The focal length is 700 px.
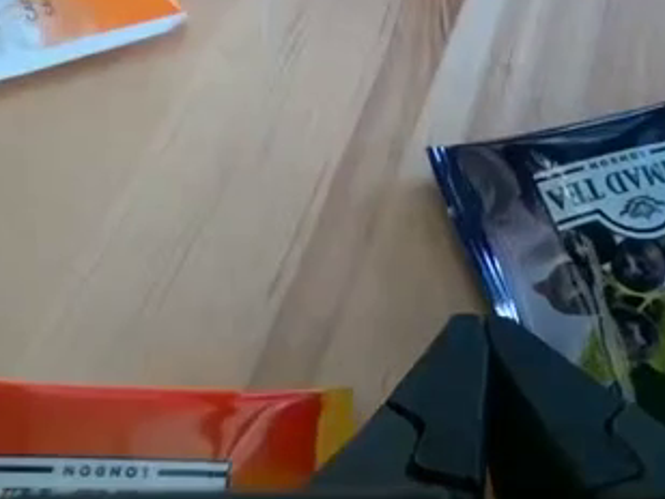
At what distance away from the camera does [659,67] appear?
12.8 cm

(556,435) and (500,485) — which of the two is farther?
(500,485)

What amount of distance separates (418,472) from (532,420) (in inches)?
0.76

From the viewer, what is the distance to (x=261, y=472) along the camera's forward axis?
0.316 ft

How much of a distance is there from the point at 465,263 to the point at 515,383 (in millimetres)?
35

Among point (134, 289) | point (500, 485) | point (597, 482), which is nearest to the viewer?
point (597, 482)

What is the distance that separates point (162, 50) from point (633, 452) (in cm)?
10.5

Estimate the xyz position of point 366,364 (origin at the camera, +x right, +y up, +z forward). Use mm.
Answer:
(6, -17, 106)

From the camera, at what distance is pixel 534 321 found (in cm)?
10.5

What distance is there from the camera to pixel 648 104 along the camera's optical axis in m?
0.124

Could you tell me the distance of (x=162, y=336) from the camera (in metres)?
0.109

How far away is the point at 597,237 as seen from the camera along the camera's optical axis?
0.110m

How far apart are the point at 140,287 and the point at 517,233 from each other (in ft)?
0.197

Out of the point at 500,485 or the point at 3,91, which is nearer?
the point at 500,485

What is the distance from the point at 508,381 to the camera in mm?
81

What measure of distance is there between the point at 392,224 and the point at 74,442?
56 mm

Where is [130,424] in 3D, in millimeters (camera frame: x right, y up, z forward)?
(-27, -24, 100)

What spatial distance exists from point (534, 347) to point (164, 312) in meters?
0.056

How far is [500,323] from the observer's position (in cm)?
9.8

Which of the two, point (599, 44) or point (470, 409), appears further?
point (599, 44)

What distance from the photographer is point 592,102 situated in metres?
0.125

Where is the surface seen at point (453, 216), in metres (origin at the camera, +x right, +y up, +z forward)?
(0.020, 0.005, 0.113)

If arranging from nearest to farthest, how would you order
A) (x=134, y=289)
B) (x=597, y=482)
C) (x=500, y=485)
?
1. (x=597, y=482)
2. (x=500, y=485)
3. (x=134, y=289)
